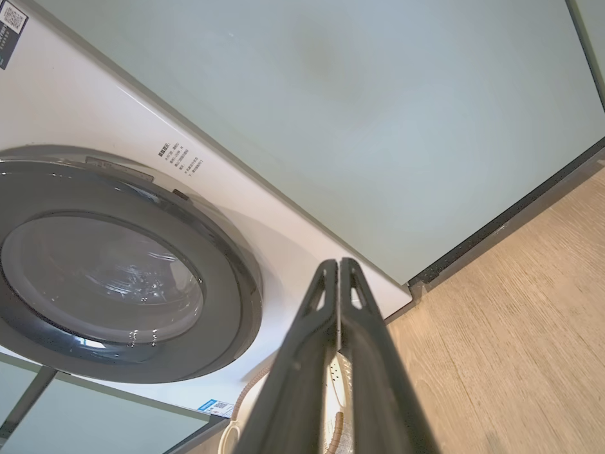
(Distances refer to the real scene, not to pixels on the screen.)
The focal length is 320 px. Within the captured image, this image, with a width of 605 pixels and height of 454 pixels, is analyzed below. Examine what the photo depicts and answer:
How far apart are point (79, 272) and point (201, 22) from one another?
43.9 cm

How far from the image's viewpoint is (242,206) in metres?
0.45

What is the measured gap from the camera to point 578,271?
0.43 m

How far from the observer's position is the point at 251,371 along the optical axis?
70.7 cm

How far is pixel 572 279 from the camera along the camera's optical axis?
0.43m

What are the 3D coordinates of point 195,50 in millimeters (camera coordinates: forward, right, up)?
(342, -111, 185)

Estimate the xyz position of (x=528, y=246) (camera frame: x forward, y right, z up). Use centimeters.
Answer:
(50.9, 39.9, -3.6)

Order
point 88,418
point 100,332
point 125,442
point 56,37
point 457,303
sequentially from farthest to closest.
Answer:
point 125,442 > point 88,418 > point 100,332 > point 457,303 > point 56,37

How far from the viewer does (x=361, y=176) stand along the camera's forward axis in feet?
1.43

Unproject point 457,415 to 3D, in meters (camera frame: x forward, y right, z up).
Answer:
(0.451, 0.238, -0.290)

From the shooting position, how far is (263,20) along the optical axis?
0.33 metres

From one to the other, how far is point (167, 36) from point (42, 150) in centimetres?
20.4

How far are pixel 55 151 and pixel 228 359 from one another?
432mm

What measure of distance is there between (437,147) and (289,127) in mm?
205

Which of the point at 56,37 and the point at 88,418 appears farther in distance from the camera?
the point at 88,418

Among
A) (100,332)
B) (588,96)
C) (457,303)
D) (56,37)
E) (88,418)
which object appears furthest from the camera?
(88,418)

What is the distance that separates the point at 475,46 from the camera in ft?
1.14

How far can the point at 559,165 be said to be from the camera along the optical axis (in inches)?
17.63

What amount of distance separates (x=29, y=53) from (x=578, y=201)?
775mm

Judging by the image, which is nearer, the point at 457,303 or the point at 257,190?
the point at 257,190

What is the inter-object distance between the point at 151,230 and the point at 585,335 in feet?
1.99

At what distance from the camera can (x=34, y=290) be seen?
56.0 centimetres

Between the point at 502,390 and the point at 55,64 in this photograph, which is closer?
the point at 55,64
